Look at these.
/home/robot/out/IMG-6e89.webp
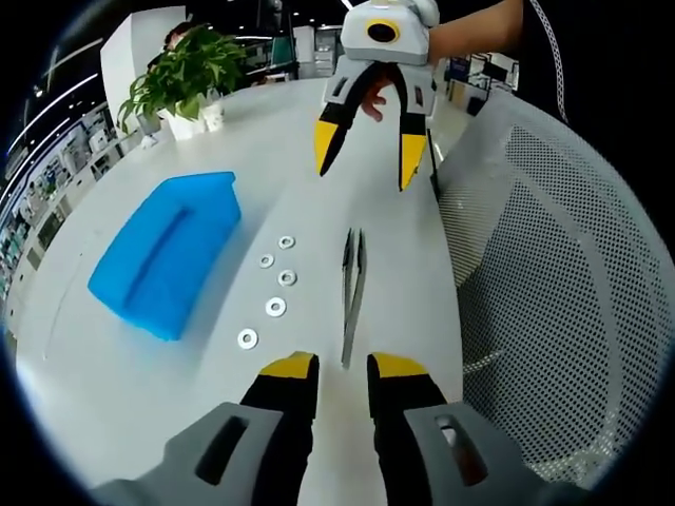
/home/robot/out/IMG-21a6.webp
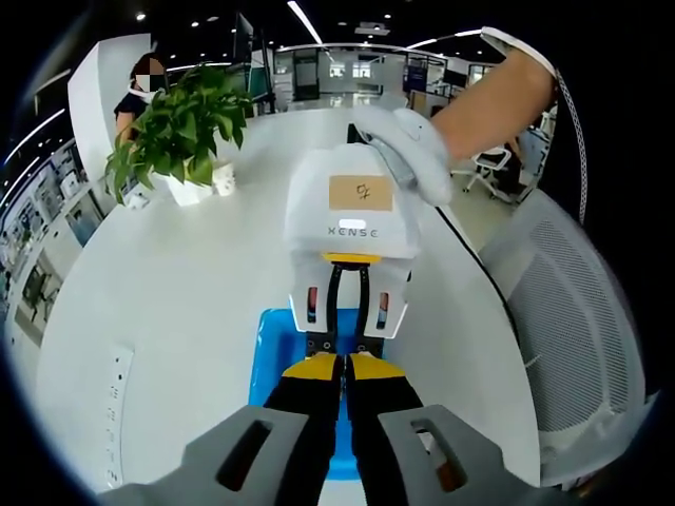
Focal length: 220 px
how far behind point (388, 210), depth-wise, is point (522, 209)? About 18.2 cm.
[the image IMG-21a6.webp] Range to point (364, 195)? Around 8.8 cm.
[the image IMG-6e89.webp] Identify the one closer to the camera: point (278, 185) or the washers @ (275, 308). Pretty sure it's the washers @ (275, 308).
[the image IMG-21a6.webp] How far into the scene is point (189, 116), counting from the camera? The depth is 27.8 cm.
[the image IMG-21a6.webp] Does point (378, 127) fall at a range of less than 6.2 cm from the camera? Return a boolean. false
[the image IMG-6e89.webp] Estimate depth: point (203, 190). About 20.7 cm.
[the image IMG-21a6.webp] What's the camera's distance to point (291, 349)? Point (291, 349) sits about 23.7 cm away.
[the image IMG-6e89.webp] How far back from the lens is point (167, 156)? Roughly 40.3 cm from the viewpoint.
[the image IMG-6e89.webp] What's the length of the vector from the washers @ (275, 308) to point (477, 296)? My estimate is 17.8 cm.
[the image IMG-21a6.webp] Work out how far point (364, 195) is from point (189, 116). Roughly 41.4 cm.
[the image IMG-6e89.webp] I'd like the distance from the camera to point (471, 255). Close to 20.4 cm.
